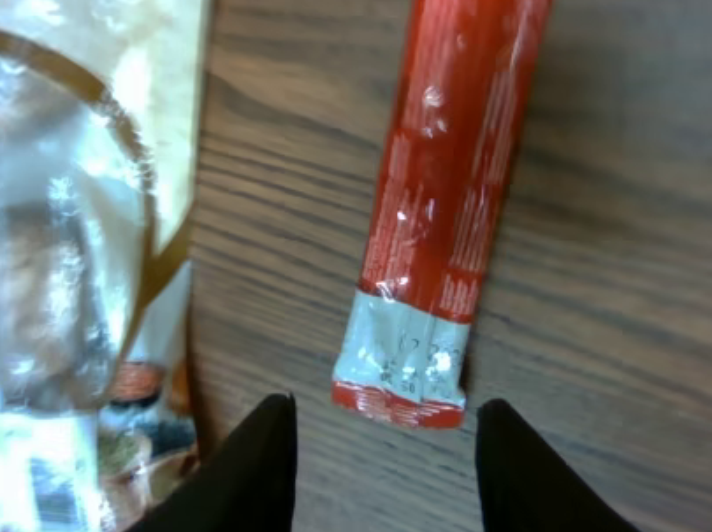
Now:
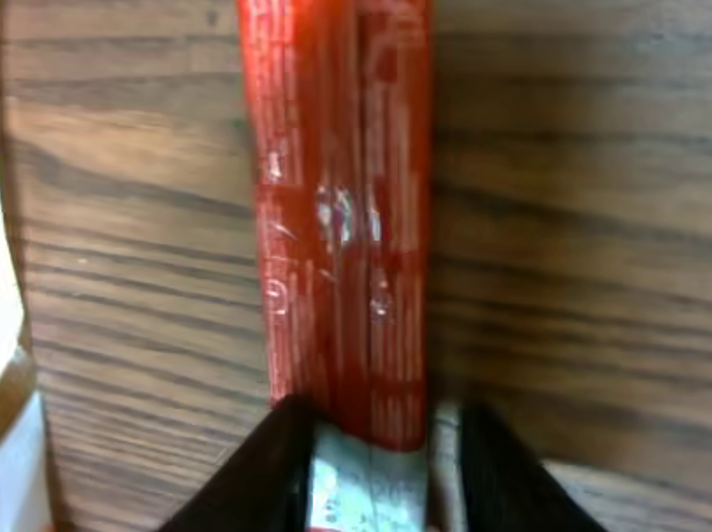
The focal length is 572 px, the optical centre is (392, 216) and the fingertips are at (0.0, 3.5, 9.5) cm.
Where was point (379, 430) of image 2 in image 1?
[446, 304]
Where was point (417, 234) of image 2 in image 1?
[504, 171]
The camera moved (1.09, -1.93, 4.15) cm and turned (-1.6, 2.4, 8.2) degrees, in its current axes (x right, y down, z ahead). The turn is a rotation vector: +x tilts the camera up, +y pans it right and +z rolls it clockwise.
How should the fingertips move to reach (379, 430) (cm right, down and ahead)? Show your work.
Match in image 1: (446, 304)
Lens distortion: small
With the camera's turn undone = (446, 304) rotated by (1.6, -2.4, -8.2) degrees = (433, 281)
Disparity in y = 281 - 430 = -149 px
Pixels from centre = 281 - 216 = 65 px
Depth = (focal length * move down - pixels from centre * move ahead) / disparity = (572 * (-1.93) - 65 * 4.15) / (-149) = (-1103.96 - 269.75) / (-149) = -1373.71 / (-149) = 9.2 cm
Right of the camera = (x - centre x) * depth / focal length = (379 - 392) * 9.2 / 572 = -0.2 cm
Down from the camera = (y - centre y) * depth / focal length = (430 - 216) * 9.2 / 572 = 3.4 cm
From the fingertips = (right, down, depth) - fingertips = (-0.2, 3.4, 9.2) - (0.0, 3.5, 9.5) = (-0.2, -0.1, -0.3) cm
Is that point where the fingertips would close? yes
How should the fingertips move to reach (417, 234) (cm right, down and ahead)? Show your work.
Match in image 1: (504, 171)
Lens distortion: small
With the camera's turn undone = (504, 171) rotated by (1.6, -2.4, -8.2) degrees = (471, 142)
Disparity in y = 142 - 234 = -92 px
Pixels from centre = 142 - 216 = -74 px
Depth = (focal length * move down - pixels from centre * move ahead) / disparity = (572 * (-1.93) - (-74) * 4.15) / (-92) = (-1103.96 - (-307.1)) / (-92) = -796.86 / (-92) = 8.7 cm
Right of the camera = (x - centre x) * depth / focal length = (417 - 392) * 8.7 / 572 = 0.4 cm
Down from the camera = (y - centre y) * depth / focal length = (234 - 216) * 8.7 / 572 = 0.3 cm
From the fingertips = (right, down, depth) - fingertips = (0.4, 0.3, 8.7) - (0.0, 3.5, 9.5) = (0.4, -3.2, -0.8) cm
Is that point where the fingertips would close? no
